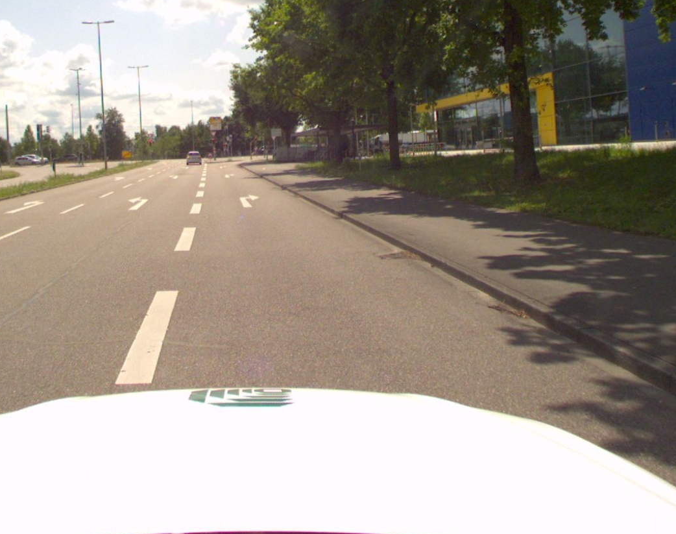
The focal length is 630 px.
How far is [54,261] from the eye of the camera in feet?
29.2

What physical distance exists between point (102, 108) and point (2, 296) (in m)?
45.4

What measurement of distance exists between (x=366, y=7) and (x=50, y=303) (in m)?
12.8

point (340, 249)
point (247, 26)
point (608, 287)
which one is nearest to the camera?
point (608, 287)

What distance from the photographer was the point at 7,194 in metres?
21.8

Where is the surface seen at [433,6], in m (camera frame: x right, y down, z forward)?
(2.95, -8.22, 19.85)

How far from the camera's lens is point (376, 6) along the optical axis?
1578cm

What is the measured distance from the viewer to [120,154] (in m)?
60.7

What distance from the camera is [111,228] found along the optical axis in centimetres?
1283

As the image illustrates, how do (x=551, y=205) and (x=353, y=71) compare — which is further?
(x=353, y=71)

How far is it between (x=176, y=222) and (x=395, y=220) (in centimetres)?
493

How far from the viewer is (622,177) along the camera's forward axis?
15.1 m

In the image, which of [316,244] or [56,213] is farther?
[56,213]

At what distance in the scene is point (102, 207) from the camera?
58.1 feet

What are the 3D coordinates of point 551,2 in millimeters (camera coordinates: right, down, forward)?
(6704, -8405, 20546)

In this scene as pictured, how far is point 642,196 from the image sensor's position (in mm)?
13248

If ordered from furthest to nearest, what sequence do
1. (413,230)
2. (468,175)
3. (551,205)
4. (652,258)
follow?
(468,175)
(551,205)
(413,230)
(652,258)

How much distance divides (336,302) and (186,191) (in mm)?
19240

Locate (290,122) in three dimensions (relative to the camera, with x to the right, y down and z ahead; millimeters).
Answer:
(-4778, -13646, 59352)

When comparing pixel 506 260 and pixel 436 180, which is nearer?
pixel 506 260

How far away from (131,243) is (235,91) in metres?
52.4

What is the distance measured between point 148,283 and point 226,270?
1.20 metres

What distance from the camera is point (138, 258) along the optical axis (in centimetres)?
908
